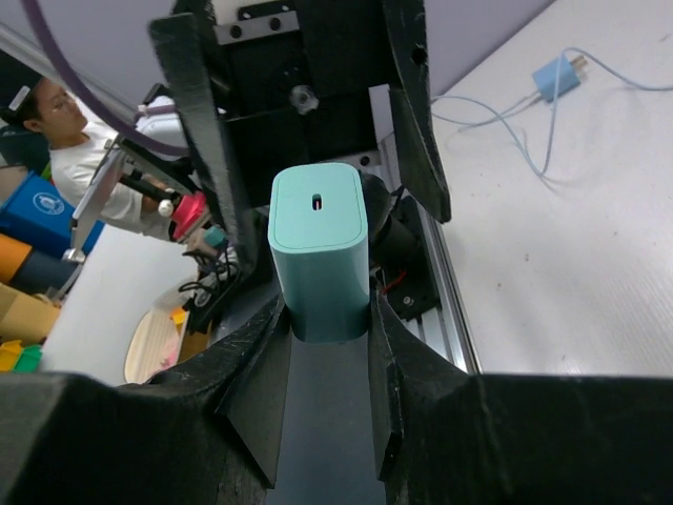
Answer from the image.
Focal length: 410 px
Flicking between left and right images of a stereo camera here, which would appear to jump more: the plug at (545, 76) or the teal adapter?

The teal adapter.

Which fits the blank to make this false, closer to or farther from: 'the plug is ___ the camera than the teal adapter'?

Closer to.

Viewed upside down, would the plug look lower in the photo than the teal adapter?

Yes.

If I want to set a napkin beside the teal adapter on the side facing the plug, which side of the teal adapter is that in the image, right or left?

Right.

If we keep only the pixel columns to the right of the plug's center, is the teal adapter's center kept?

No.

